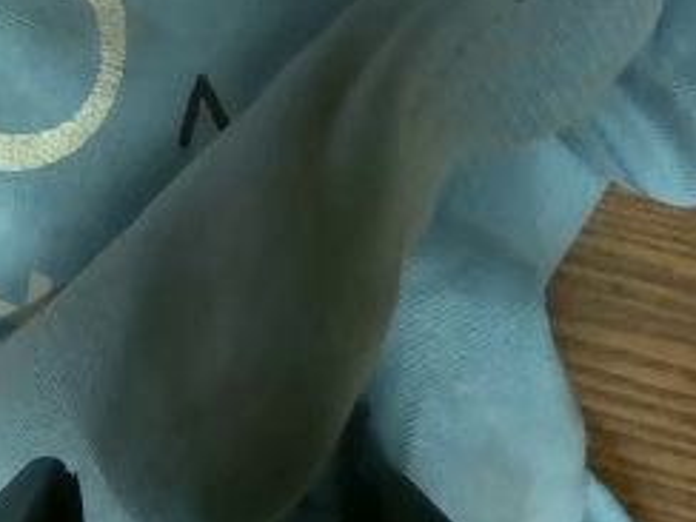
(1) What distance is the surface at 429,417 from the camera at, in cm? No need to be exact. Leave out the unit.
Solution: 13
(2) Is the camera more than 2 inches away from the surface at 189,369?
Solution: yes
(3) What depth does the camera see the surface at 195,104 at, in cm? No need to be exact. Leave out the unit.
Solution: 13
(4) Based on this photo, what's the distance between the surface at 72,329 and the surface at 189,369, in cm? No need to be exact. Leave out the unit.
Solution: 2
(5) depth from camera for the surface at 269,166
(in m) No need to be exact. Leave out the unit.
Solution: 0.11
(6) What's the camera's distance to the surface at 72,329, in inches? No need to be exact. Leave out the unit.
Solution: 5
